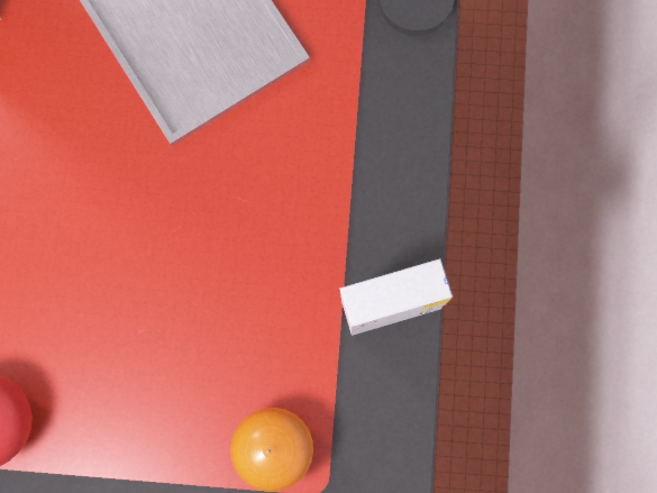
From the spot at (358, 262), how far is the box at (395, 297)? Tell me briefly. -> The distance is about 0.103 meters.
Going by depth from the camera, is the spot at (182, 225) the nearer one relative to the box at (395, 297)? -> no
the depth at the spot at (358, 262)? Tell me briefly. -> Estimated at 0.737 meters.
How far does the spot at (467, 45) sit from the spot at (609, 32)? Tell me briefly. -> Roughly 0.621 meters in a straight line.
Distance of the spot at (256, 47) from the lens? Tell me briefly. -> Looks like 0.761 meters.
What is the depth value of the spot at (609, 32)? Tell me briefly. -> 1.089 meters, roughly.
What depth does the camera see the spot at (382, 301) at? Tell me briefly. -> Estimated at 0.638 meters.
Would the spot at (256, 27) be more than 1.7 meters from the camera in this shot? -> no
